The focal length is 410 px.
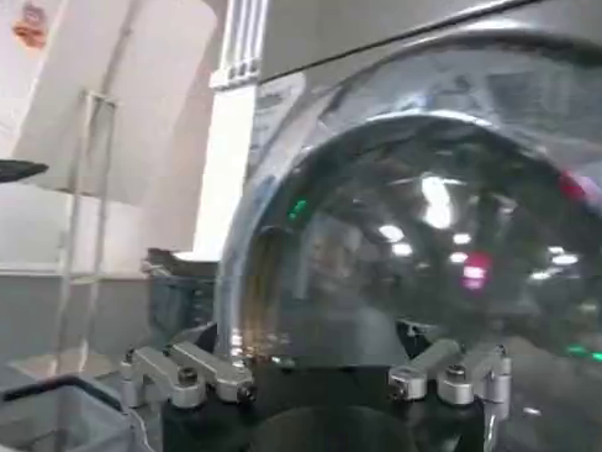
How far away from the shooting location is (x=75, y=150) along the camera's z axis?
139.6 centimetres

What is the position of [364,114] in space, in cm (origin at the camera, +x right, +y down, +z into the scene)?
(6.5, -11.5, 42.5)

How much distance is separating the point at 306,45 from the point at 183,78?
3.911 feet

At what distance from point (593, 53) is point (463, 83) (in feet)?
0.305

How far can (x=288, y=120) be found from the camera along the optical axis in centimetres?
54.4

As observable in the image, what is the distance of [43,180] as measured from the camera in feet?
4.448

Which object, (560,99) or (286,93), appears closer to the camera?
(560,99)

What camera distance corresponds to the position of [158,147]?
1.627 meters

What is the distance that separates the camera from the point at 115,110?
1446 millimetres

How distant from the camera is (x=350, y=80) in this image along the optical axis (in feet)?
1.483

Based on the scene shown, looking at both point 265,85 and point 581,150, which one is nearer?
point 581,150

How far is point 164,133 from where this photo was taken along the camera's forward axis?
1624 mm

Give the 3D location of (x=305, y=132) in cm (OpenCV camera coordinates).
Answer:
(0.5, -10.9, 48.0)

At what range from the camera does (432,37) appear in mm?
388

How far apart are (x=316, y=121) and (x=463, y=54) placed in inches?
6.56

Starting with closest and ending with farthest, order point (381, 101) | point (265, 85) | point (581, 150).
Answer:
point (581, 150) < point (381, 101) < point (265, 85)

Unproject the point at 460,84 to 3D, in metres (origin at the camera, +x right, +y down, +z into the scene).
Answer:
(0.139, -0.123, 0.361)

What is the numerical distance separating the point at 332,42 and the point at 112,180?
128.3 cm

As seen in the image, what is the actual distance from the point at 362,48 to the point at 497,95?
0.595ft

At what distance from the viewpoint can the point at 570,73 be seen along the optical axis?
1.004 feet

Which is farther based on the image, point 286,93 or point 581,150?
point 286,93

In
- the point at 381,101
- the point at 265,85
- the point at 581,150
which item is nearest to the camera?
the point at 581,150

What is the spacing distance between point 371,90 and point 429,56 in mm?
64
